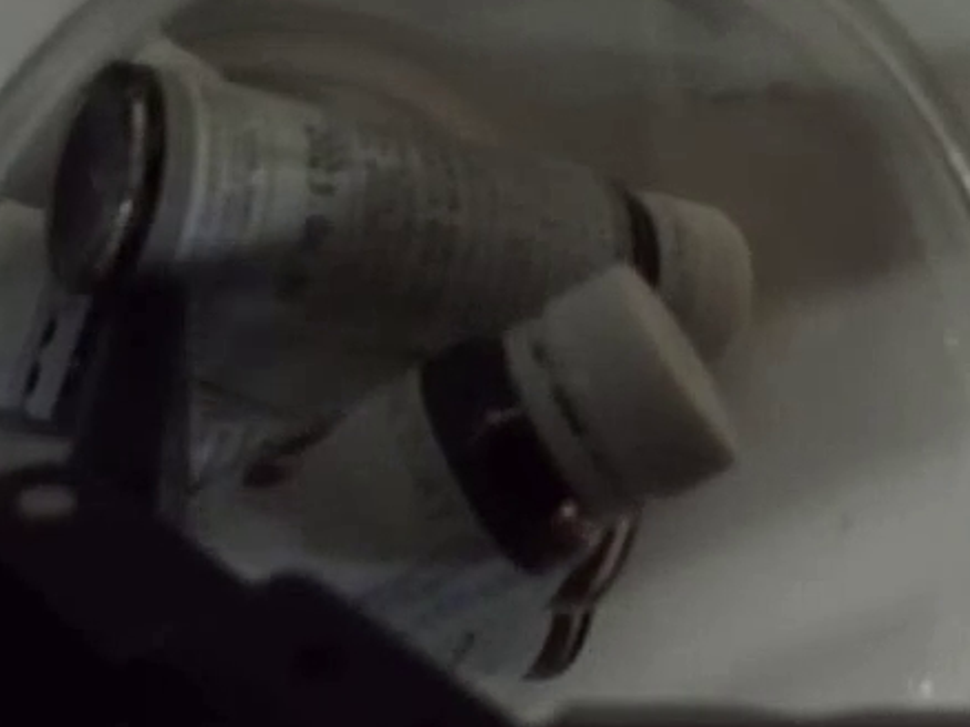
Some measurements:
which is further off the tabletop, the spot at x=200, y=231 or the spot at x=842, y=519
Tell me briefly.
It's the spot at x=200, y=231.

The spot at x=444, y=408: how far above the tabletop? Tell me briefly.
Its height is 0.048m.

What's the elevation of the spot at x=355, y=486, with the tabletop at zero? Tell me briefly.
Its height is 0.044m.

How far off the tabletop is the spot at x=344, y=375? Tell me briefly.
Its height is 0.032m.

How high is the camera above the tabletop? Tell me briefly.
The camera is at 0.203m.

